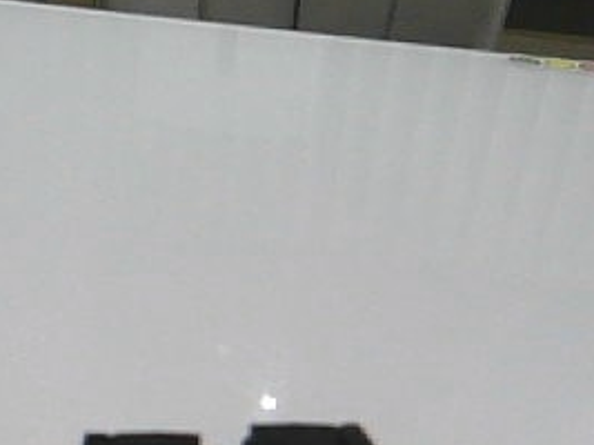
Find the depth of point (359,16). (in cm) Tell me briefly.

Depth: 132.5 cm.

From the camera, how far is point (236,203)? (in cm) Tell me briefly.

60.4 cm from the camera.

Less than 150 cm from the camera: is that where point (546,221) is?

Yes.

Point (443,21) and point (16,261): which of them is farther from the lens? Answer in a sentence.

Point (443,21) is the more distant one.

Guess how far point (419,426) is from the lens. (in cm) Tell me briefly.

Roughly 44.4 cm from the viewpoint.

what depth is point (119,383) at
(in cm) Tell me briefly.

Approximately 43.9 cm.

Give an estimate of the distance between point (443,21) and point (16,261). (in cm) Tell me briefly.

Best guess: 84.4 cm.

